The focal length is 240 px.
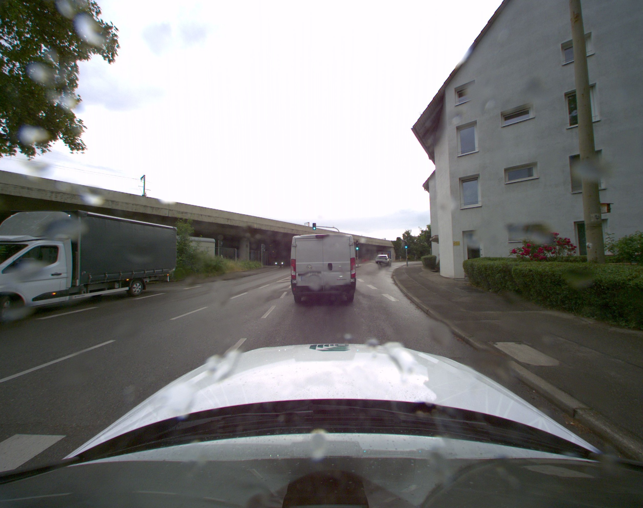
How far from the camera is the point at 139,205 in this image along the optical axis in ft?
80.4

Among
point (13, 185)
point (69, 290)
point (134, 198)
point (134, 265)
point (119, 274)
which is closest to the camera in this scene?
point (69, 290)

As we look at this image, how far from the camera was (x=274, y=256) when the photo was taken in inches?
2918

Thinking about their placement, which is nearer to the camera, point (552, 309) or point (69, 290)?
point (552, 309)

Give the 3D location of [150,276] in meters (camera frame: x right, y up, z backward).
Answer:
(-8.60, -1.16, -11.83)

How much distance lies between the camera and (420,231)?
33.1 m

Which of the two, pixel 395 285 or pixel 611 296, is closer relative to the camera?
pixel 611 296

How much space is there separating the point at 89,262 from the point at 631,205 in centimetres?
1960

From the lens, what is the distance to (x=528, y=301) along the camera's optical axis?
21.1ft

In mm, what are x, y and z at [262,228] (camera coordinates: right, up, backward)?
(-9489, 3629, -36117)

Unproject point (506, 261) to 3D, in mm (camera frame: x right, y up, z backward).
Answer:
(5779, -283, -7693)

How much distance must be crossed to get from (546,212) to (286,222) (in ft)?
110

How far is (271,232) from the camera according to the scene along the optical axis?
39.6m

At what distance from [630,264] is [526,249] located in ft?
9.88

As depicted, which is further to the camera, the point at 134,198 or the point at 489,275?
the point at 134,198

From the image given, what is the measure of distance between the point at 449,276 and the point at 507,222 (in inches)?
148

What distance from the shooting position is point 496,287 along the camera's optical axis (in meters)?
8.14

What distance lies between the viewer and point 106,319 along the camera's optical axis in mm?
6394

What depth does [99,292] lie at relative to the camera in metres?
8.83

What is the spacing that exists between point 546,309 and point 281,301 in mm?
7207

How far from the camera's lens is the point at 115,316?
259 inches

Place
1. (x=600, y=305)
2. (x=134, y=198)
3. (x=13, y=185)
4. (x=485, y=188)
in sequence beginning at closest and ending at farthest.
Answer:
(x=600, y=305), (x=485, y=188), (x=13, y=185), (x=134, y=198)

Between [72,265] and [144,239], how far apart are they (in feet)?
10.3
